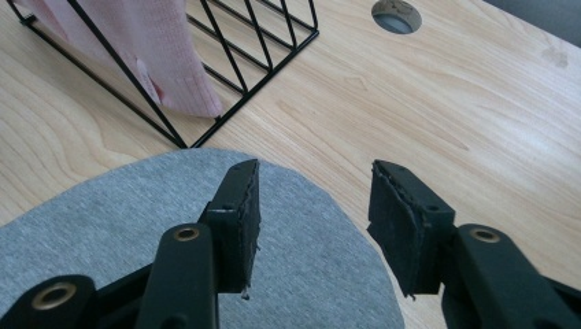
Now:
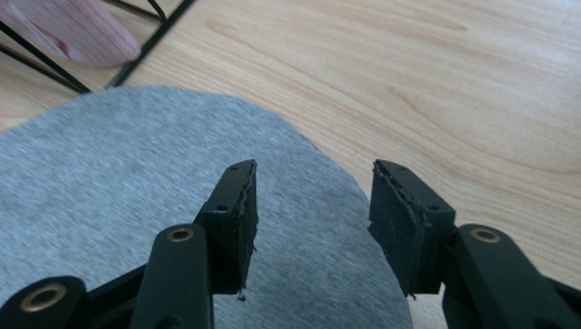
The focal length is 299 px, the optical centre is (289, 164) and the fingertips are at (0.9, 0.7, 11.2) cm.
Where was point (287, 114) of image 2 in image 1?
[332, 192]
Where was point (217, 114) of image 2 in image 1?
[282, 184]
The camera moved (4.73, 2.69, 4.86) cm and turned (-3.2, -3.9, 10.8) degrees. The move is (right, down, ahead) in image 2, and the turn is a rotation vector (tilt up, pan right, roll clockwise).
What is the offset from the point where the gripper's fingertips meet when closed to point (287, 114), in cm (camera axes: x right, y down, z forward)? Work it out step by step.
Match in image 1: (332, 192)
Lens distortion: small
Corrected for the turn = (332, 192) rotated by (3.2, 3.9, -10.8) degrees = (356, 165)
Shift in x = 356 − 287 = 69 px
Pixels from centre = 356 − 289 = 67 px
Depth = (focal length × move right − pixels from centre × move ahead) / shift = (299 × 4.73 − 67 × 4.86) / 69 = (1414.27 − 325.62) / 69 = 1088.65 / 69 = 15.8 cm
Right of the camera = (x − centre x) × depth / focal length = (287 − 289) × 15.8 / 299 = -0.1 cm
Down from the camera = (y − centre y) × depth / focal length = (114 − 164) × 15.8 / 299 = -2.6 cm
Offset = (right, down, depth) − fingertips = (-0.1, -2.6, 15.8) − (0.9, 0.7, 11.2) = (-1.0, -3.3, 4.6) cm
Between the fingers? no
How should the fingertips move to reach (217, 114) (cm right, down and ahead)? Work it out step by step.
Match in image 1: (282, 184)
Lens distortion: small
Corrected for the turn = (282, 184) rotated by (3.2, 3.9, -10.8) degrees = (305, 166)
Shift in x = 305 − 217 = 88 px
Pixels from centre = 305 − 289 = 16 px
Depth = (focal length × move right − pixels from centre × move ahead) / shift = (299 × 4.73 − 16 × 4.86) / 88 = (1414.27 − 77.76) / 88 = 1336.51 / 88 = 15.2 cm
Right of the camera = (x − centre x) × depth / focal length = (217 − 289) × 15.2 / 299 = -3.7 cm
Down from the camera = (y − centre y) × depth / focal length = (114 − 164) × 15.2 / 299 = -2.5 cm
Offset = (right, down, depth) − fingertips = (-3.7, -2.5, 15.2) − (0.9, 0.7, 11.2) = (-4.6, -3.2, 4.0) cm
Between the fingers? no
